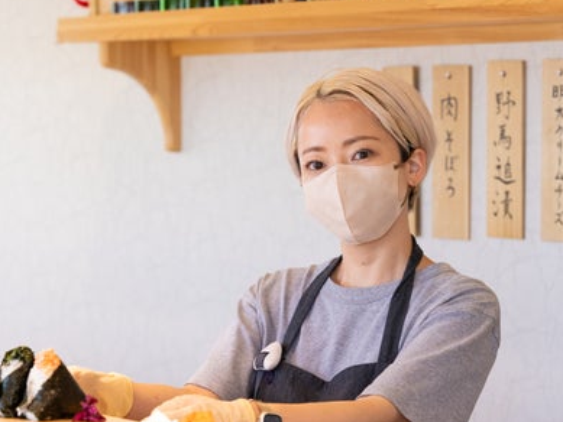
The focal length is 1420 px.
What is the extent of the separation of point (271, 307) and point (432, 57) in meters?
1.19

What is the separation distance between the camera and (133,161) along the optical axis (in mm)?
4208

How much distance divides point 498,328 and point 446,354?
0.14 metres

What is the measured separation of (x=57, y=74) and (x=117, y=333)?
2.70 ft

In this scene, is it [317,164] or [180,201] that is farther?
[180,201]

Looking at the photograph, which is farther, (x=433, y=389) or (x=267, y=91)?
(x=267, y=91)

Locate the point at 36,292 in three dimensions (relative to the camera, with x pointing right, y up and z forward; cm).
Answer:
(-78, -26, 448)

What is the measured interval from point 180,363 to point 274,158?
686 millimetres

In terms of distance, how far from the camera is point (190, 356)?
13.4 feet

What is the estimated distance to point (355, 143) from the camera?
7.85 feet

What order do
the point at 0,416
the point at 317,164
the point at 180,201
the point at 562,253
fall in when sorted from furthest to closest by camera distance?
the point at 180,201
the point at 562,253
the point at 317,164
the point at 0,416

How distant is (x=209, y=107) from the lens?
158 inches

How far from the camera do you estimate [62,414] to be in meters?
2.01

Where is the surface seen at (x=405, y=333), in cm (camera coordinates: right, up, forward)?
(21, -20, 236)

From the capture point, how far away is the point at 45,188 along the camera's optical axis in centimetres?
443

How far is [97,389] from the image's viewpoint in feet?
7.57

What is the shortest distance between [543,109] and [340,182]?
1140 mm

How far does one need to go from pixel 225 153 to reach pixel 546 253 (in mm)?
1021

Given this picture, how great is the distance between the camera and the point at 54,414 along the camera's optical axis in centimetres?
199

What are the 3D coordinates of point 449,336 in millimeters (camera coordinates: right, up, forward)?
(268, -200, 2278)

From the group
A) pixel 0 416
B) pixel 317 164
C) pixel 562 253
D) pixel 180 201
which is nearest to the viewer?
pixel 0 416

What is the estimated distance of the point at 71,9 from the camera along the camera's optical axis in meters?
4.32

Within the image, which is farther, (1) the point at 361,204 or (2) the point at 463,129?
(2) the point at 463,129
